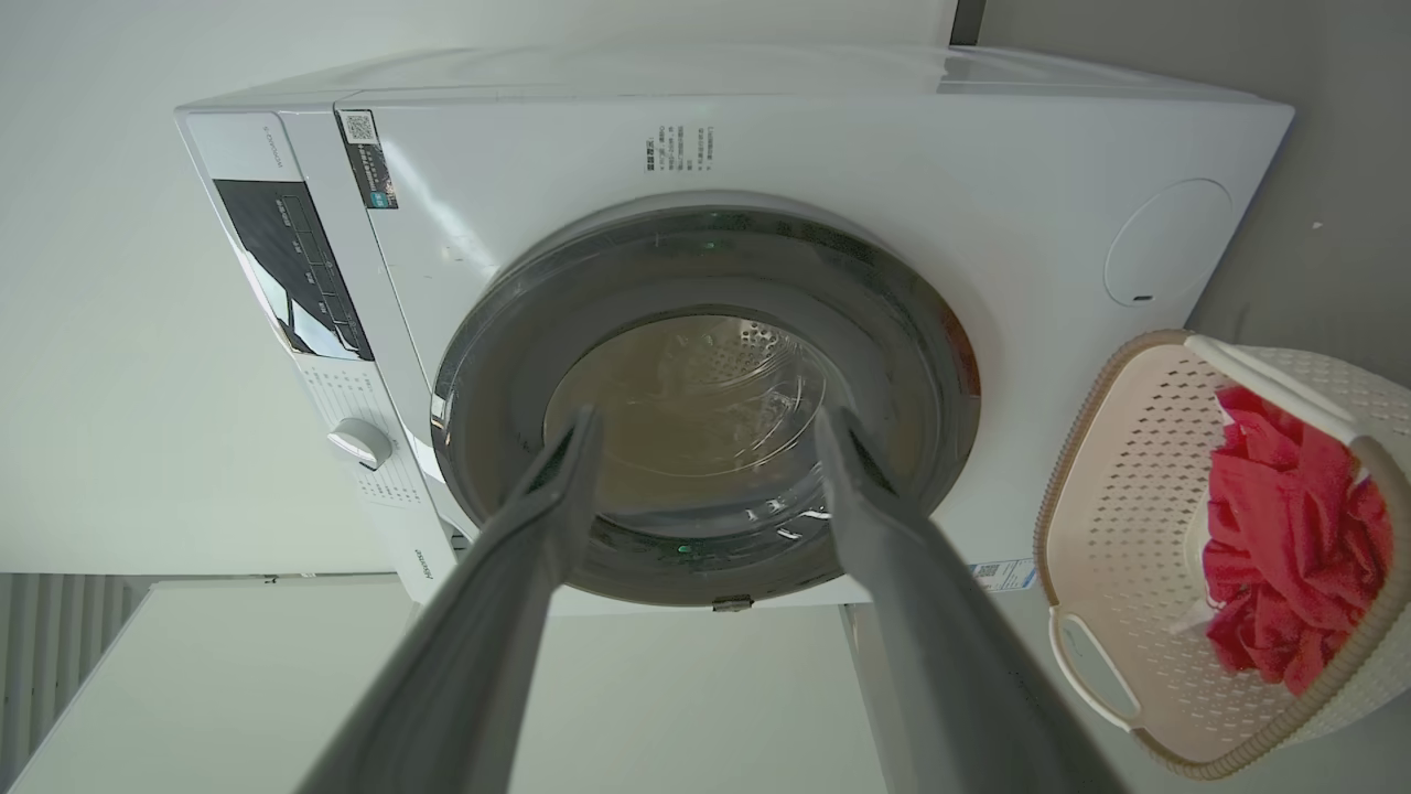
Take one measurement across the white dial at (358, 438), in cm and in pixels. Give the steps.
True size ~ 5.3 cm
Edge pixels: (339, 424), (387, 459)
Size in pixels = sqrt((387 - 339)**2 + (459 - 424)**2) = 59 px
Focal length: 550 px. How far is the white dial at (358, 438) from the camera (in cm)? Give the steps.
Distance from the camera = focal length * true size / size in pixels = 550 * 5.3 / 59 = 49.4 cm
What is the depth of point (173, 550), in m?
1.635
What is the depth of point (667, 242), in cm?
36.2
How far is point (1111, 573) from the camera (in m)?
0.520
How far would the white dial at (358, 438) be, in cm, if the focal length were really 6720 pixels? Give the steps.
Distance from the camera = focal length * true size / size in pixels = 6720 * 5.3 / 59 = 603.7 cm
